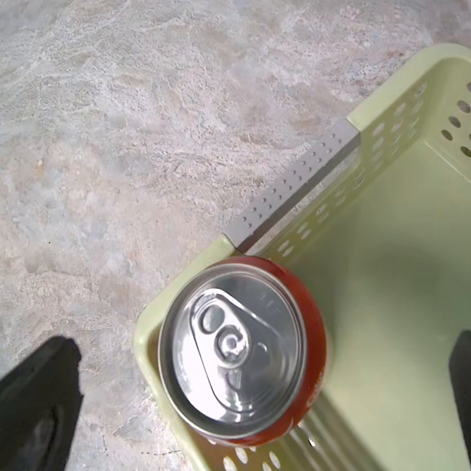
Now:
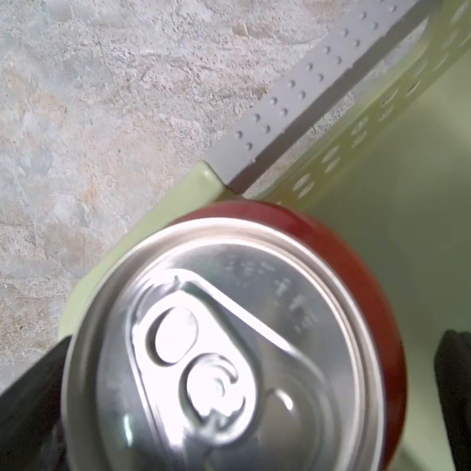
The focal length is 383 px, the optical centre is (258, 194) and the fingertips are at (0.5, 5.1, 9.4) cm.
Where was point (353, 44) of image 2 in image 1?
[317, 161]
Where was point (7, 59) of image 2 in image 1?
[77, 154]
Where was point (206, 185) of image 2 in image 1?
[225, 247]
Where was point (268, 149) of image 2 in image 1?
[261, 225]
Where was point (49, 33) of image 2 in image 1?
[109, 136]
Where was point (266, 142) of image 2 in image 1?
[261, 221]
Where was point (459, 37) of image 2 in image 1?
[386, 153]
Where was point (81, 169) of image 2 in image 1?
[129, 234]
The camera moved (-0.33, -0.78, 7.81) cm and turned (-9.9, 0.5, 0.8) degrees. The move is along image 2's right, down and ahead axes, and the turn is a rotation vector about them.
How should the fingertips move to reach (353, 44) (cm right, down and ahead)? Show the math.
In image 1: (317, 161)
Lens distortion: small, but non-square pixels can throw off triangulation
Estimated depth ~ 11.0 cm
Right of the camera ~ 2.7 cm
Down from the camera ~ -4.0 cm
From the fingertips = (right, down, depth) - fingertips = (2.7, -4.0, 11.0) - (0.5, 5.1, 9.4) = (2.2, -9.1, 1.6) cm
Is that point where the fingertips would close? no
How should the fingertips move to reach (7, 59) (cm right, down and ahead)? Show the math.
In image 1: (77, 154)
Lens distortion: small
Corrected for the turn = (77, 154) rotated by (9.9, -0.5, -0.8) degrees = (66, 88)
Disparity in x = 66 - 7 = 59 px
Pixels from centre = 66 - 258 = -192 px
Depth = (focal length * move right - pixels from centre * move ahead) / disparity = (383 * (-0.33) - (-192) * 7.81) / 59 = (-126.39 - (-1499.52)) / 59 = 1373.13 / 59 = 23.3 cm
Right of the camera ~ -15.4 cm
Down from the camera ~ -7.7 cm
From the fingertips = (right, down, depth) - fingertips = (-15.4, -7.7, 23.3) - (0.5, 5.1, 9.4) = (-15.9, -12.8, 13.9) cm
Is that point where the fingertips would close? no
